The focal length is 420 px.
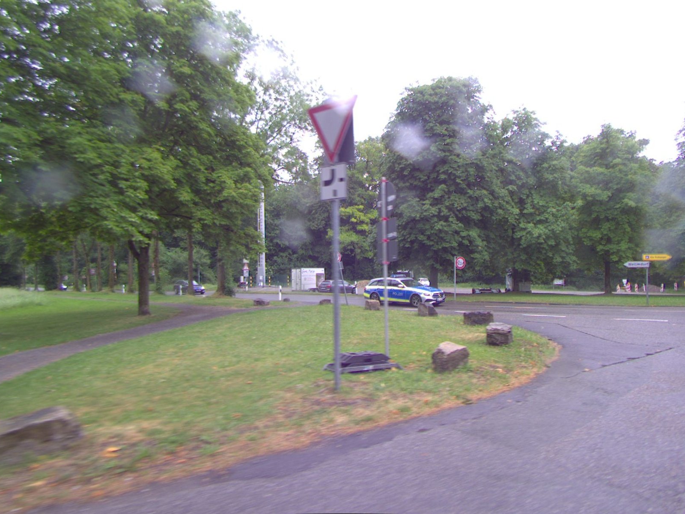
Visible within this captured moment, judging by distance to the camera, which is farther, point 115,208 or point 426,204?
point 426,204

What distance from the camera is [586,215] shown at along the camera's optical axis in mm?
31299

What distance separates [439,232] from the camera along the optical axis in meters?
28.7

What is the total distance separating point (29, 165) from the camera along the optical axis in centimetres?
1251

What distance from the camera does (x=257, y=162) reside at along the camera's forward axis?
21151 millimetres

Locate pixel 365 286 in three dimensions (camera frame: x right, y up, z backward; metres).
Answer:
(1.35, -1.64, -24.23)

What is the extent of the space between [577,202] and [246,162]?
25708 millimetres

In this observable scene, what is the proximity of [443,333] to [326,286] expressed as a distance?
3032cm

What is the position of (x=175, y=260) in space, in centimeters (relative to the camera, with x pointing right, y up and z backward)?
(-2387, -45, -6069)

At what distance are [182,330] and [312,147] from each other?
919cm

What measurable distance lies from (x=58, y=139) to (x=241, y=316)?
7905 millimetres

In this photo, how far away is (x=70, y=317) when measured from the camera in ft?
58.2

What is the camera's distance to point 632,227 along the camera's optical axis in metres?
30.8

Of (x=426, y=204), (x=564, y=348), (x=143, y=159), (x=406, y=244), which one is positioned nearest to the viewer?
(x=564, y=348)

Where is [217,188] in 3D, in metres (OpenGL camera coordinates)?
(-5.99, 3.16, -20.31)

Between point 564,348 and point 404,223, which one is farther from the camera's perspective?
point 404,223

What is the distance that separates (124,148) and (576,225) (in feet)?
105

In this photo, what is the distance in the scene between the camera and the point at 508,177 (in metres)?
35.0

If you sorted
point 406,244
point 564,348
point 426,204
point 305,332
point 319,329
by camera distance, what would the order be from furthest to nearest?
point 406,244 > point 426,204 > point 319,329 > point 305,332 > point 564,348

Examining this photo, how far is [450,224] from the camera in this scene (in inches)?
1088

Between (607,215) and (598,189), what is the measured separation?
3.08m

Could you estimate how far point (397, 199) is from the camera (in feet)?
99.5

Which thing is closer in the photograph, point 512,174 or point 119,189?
point 119,189
